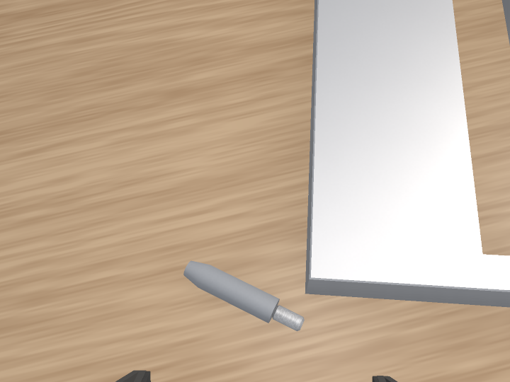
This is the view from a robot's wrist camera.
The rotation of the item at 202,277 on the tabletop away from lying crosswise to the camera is 27 deg.
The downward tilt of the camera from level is 67 deg.
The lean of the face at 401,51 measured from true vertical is 90 deg.
